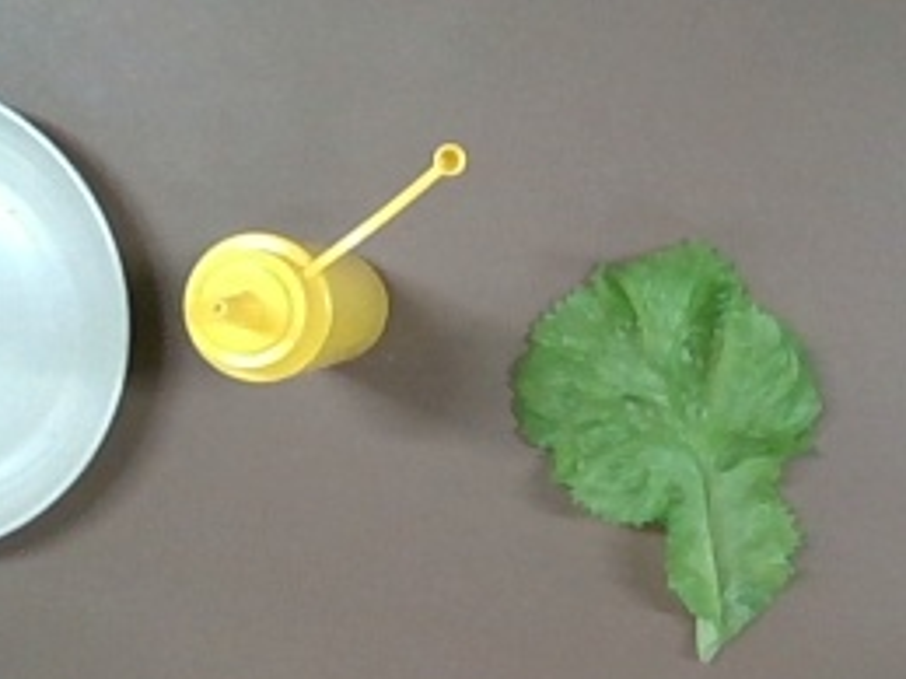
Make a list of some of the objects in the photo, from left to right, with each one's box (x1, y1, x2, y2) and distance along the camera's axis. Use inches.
yellow bottle: [185, 144, 469, 385], 16.5 in
green lettuce leaf: [514, 242, 822, 662], 21.7 in

